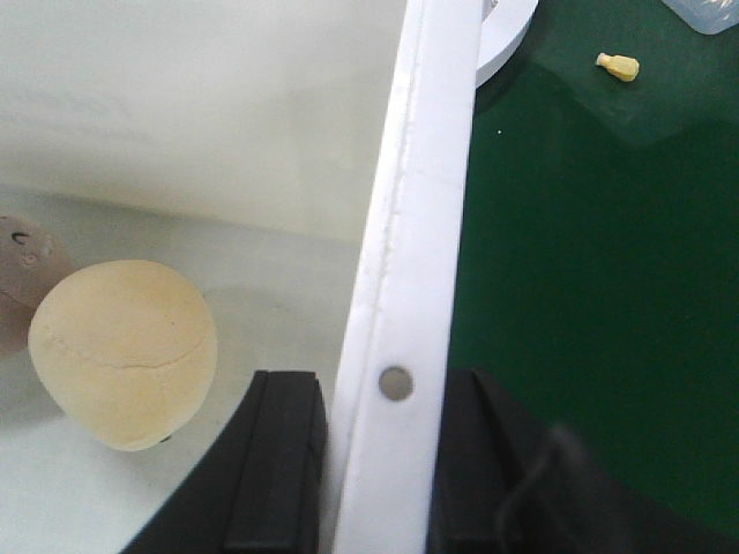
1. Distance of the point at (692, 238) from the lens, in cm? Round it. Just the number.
44
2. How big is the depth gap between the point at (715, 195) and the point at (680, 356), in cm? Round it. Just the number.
6
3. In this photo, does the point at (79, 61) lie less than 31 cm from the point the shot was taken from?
Yes
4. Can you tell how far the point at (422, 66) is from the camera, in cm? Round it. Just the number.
11
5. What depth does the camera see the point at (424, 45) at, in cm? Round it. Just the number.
11
